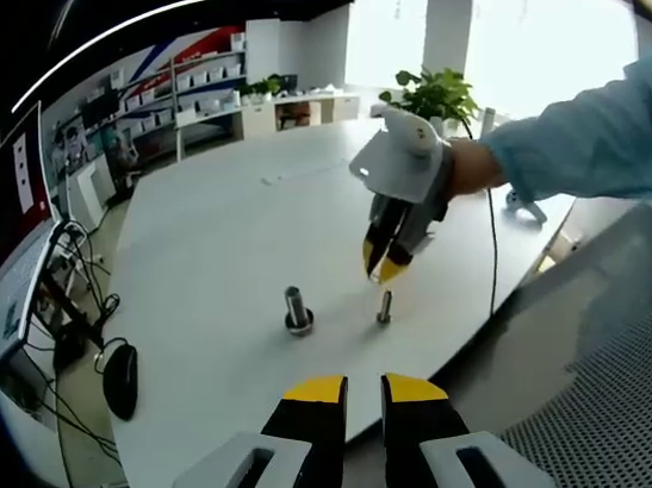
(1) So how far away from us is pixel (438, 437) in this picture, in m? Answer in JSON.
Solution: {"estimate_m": 0.054}
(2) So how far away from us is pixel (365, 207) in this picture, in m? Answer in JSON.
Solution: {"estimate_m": 0.529}
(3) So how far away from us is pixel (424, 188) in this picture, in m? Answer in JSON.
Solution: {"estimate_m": 0.206}
